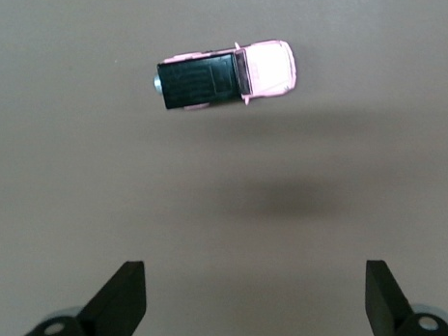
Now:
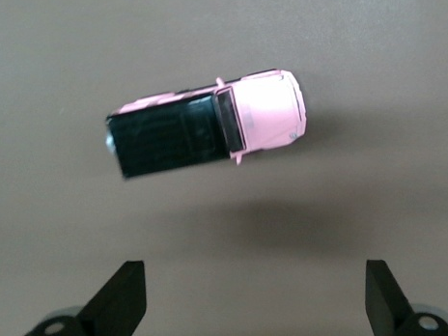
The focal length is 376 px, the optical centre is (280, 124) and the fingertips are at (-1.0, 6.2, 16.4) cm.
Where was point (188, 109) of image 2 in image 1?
[215, 62]
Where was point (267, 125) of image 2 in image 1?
[268, 78]
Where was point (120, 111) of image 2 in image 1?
[165, 62]
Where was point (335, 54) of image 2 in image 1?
[319, 32]
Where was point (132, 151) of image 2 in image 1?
[174, 89]
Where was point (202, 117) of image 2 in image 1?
[224, 69]
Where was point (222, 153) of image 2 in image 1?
[236, 94]
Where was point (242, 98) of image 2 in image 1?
[252, 58]
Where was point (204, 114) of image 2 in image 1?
[226, 67]
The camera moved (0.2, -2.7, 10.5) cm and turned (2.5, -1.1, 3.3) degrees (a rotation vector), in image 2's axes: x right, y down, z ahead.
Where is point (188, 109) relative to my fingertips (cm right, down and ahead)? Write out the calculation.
Same point in image 1: (215, 62)
Lens distortion: small
With the camera's turn undone = (215, 62) rotated by (-2.5, 1.1, -3.3) degrees = (220, 82)
Parallax in x = 220 - 188 = 32 px
Pixels from centre = 220 - 280 = -60 px
Depth = (focal length * move right - pixels from centre * move ahead) / parallax = (376 * 0.2 - (-60) * 10.5) / 32 = (75.2 - (-630)) / 32 = 705.2 / 32 = 22.0 cm
Right of the camera = (x - centre x) * depth / focal length = (188 - 280) * 22.0 / 376 = -5.4 cm
Down from the camera = (y - centre y) * depth / focal length = (109 - 124) * 22.0 / 376 = -0.9 cm
From the fingertips = (right, down, depth) - fingertips = (-5.4, -0.9, 22.0) - (-1.0, 6.2, 16.4) = (-4.4, -7.1, 5.6) cm
Between the fingers? no
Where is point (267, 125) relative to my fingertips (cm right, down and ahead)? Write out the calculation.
Same point in image 1: (268, 78)
Lens distortion: small
With the camera's turn undone = (268, 78) rotated by (-2.5, 1.1, -3.3) degrees = (273, 95)
Parallax in y = 95 - 125 = -30 px
Pixels from centre = 95 - 124 = -29 px
Depth = (focal length * move down - pixels from centre * move ahead) / parallax = (376 * (-2.7) - (-29) * 10.5) / (-30) = (-1015.2 - (-304.5)) / (-30) = -710.7 / (-30) = 23.7 cm
Right of the camera = (x - centre x) * depth / focal length = (267 - 280) * 23.7 / 376 = -0.8 cm
Down from the camera = (y - centre y) * depth / focal length = (125 - 124) * 23.7 / 376 = 0.1 cm
From the fingertips = (right, down, depth) - fingertips = (-0.8, 0.1, 23.7) - (-1.0, 6.2, 16.4) = (0.2, -6.1, 7.3) cm
Between the fingers? no
